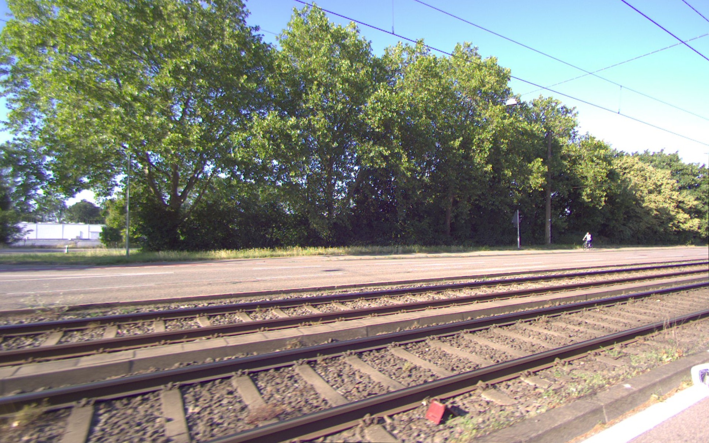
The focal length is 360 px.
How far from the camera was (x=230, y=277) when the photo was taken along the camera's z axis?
10989mm

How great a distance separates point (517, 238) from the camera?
3856 cm

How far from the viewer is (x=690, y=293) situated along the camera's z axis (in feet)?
29.5

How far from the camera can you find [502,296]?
330 inches

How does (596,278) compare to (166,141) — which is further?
(166,141)

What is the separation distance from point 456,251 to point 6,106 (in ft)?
92.9

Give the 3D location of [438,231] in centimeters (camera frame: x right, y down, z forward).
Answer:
(769, 64, 3429)

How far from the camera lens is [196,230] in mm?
26325

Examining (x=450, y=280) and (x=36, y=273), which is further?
(x=36, y=273)

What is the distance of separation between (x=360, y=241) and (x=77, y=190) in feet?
67.7

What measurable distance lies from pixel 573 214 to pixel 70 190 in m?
47.8

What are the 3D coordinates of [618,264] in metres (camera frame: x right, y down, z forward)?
(11.20, 1.68, 15.59)

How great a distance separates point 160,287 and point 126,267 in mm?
7044

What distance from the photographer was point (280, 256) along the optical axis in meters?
20.6

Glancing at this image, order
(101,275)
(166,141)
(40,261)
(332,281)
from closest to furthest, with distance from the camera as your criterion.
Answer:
(332,281)
(101,275)
(166,141)
(40,261)

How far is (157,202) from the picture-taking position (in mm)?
24865

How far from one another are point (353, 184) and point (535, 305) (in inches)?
917

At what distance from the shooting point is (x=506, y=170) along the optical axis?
31.2 m

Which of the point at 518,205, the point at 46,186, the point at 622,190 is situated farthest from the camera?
the point at 622,190

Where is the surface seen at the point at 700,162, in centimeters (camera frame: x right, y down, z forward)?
(5547, -959, 5872)

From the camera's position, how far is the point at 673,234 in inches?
2017

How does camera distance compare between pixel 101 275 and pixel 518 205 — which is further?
pixel 518 205

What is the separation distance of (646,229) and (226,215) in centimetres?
5212
